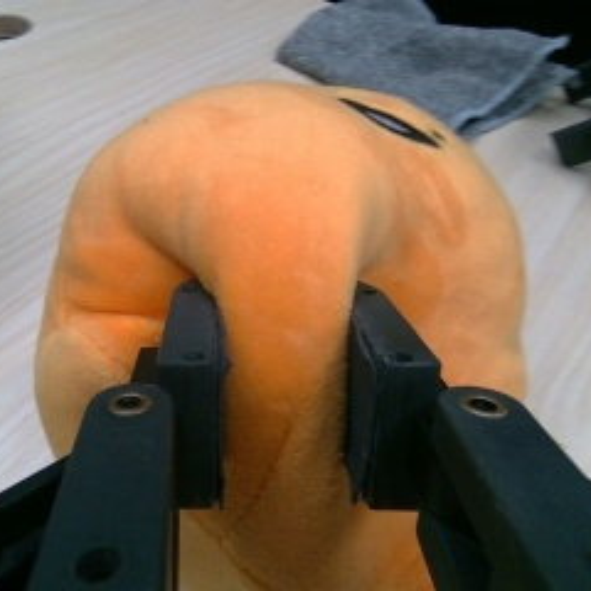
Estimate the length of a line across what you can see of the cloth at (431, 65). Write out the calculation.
Physical size: about 18.6 cm
Opposite edges: (296, 32), (545, 94)
Size in the image = sqrt((545 - 296)^2 + (94 - 32)^2) = 257 px
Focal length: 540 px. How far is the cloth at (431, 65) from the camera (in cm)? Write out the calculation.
Depth = focal length * physical size / size in the image = 540 * 18.6 / 257 = 39.1 cm
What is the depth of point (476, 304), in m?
0.13
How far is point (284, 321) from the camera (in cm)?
8.9
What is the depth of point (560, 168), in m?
0.33
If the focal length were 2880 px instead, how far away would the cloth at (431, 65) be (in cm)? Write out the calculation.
Depth = focal length * physical size / size in the image = 2880 * 18.6 / 257 = 208.4 cm
